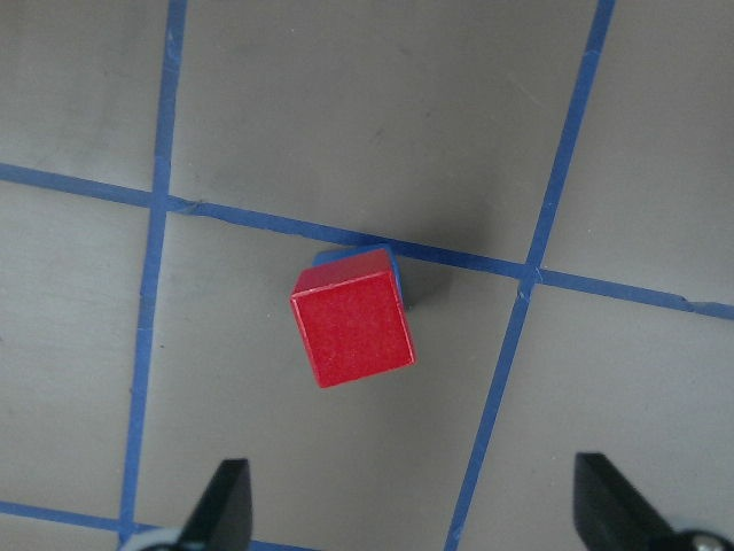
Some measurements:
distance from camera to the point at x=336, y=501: 38.3 cm
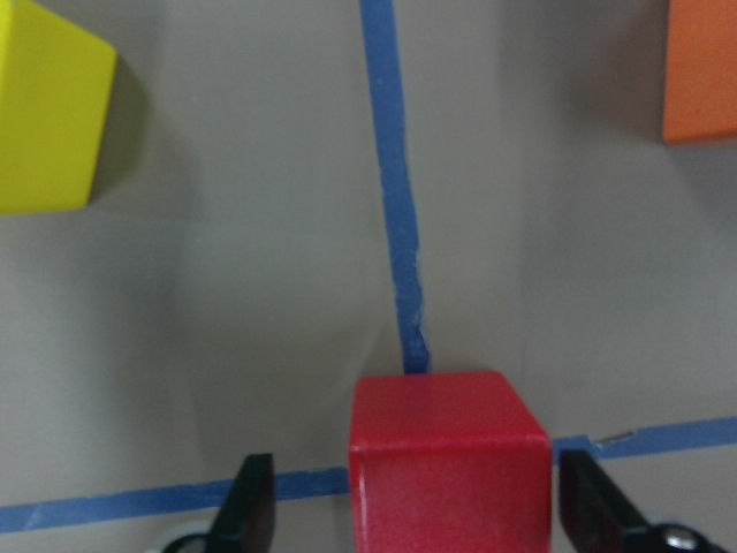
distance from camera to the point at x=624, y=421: 18.0 cm
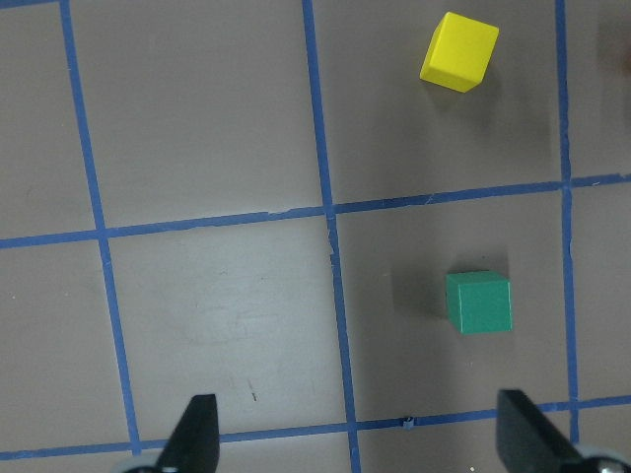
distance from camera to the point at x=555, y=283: 47.3 cm
